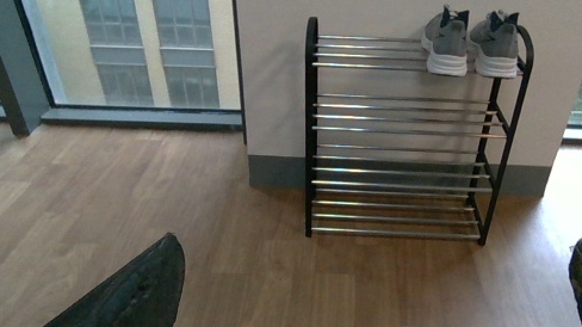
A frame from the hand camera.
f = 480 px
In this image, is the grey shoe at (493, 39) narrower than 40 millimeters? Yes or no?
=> No
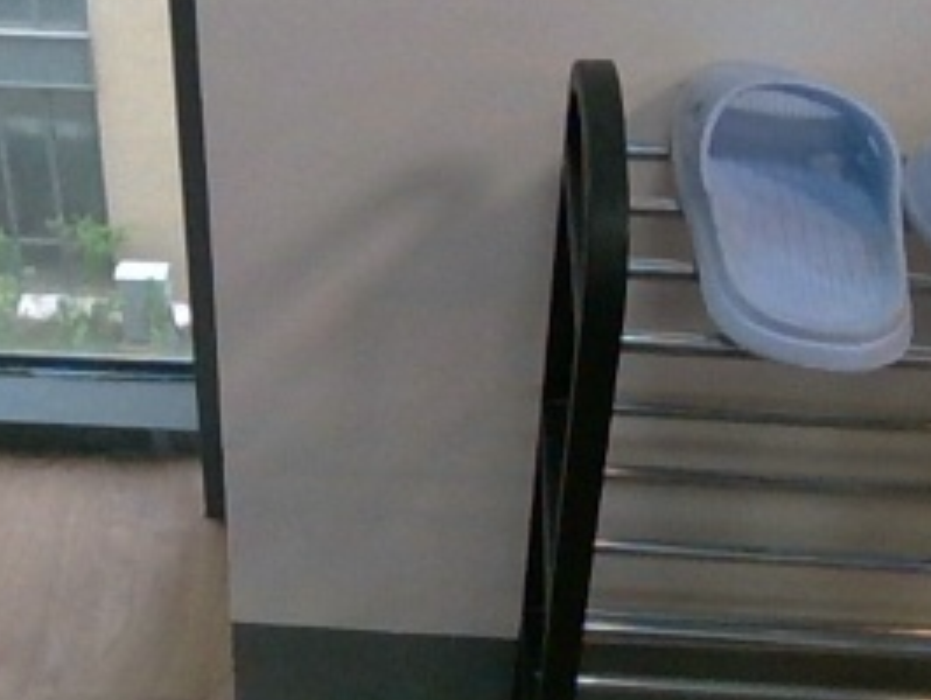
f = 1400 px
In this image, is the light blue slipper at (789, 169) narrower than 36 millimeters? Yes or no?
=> No
